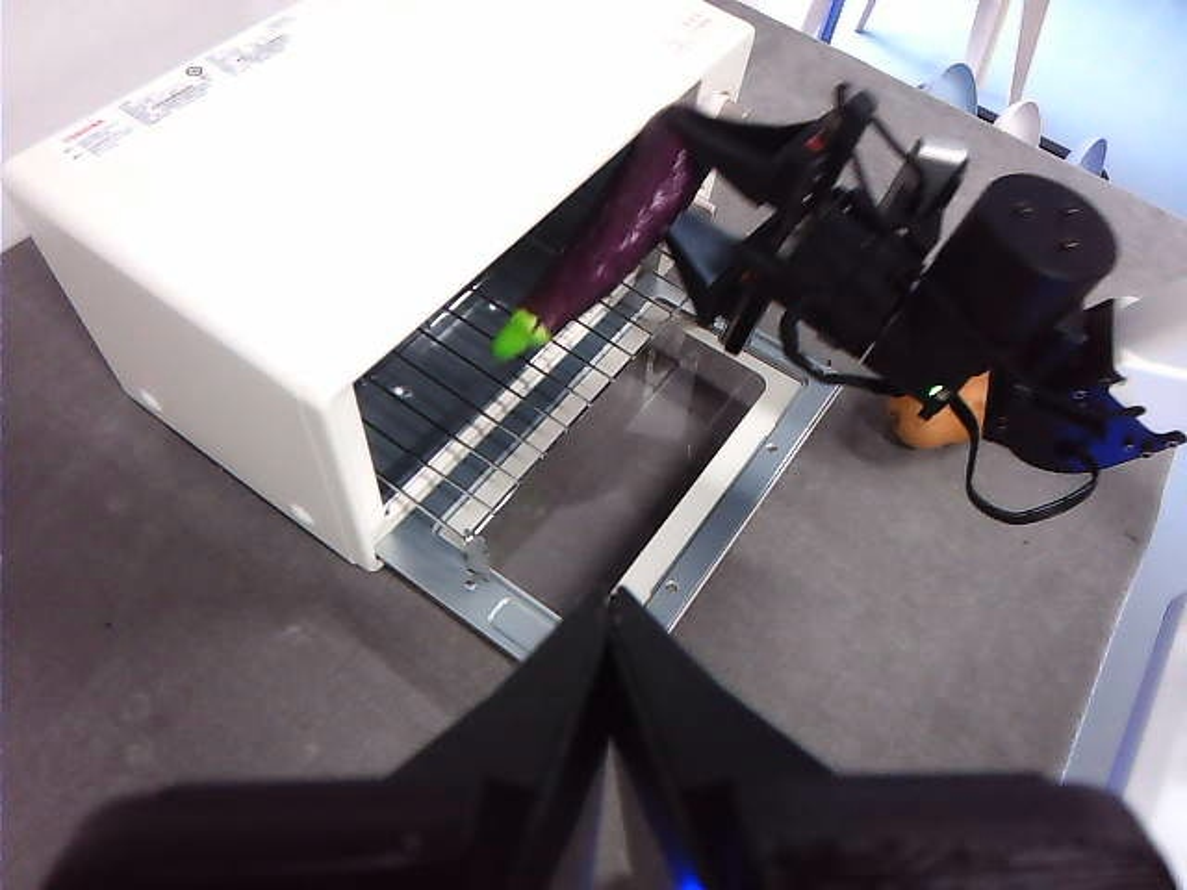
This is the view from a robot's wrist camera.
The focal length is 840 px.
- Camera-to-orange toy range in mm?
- Roughly 578 mm from the viewpoint.
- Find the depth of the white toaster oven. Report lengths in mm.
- It's roughly 372 mm from the lens.
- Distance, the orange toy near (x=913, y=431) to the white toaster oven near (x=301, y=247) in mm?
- Approximately 408 mm.
